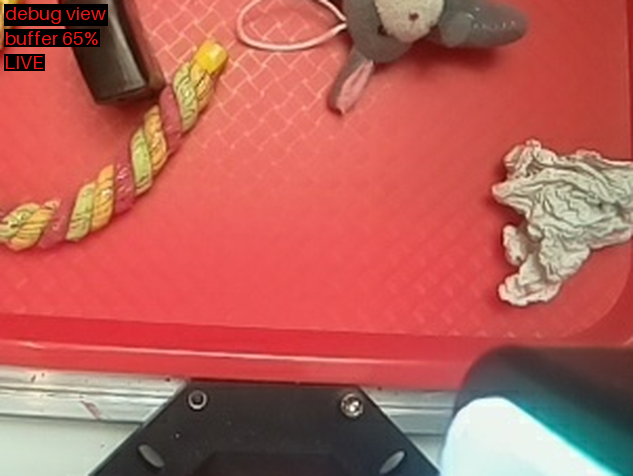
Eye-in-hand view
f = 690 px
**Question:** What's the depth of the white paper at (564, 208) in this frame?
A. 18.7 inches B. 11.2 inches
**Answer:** B. 11.2 inches

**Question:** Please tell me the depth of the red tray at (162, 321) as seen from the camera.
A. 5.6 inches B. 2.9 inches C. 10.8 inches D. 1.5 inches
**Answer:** C. 10.8 inches

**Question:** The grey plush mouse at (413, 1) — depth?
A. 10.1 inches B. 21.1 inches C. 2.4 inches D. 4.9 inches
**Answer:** A. 10.1 inches

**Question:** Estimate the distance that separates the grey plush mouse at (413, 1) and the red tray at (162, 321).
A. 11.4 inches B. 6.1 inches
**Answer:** B. 6.1 inches

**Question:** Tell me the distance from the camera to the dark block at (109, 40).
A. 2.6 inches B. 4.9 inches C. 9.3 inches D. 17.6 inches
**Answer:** C. 9.3 inches

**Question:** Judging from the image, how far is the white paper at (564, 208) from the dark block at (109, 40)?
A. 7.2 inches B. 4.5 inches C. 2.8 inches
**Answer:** A. 7.2 inches

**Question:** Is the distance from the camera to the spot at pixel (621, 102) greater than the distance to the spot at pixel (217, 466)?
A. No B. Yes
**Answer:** B. Yes

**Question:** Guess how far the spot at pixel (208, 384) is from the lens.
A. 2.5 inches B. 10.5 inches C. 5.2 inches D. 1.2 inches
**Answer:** B. 10.5 inches

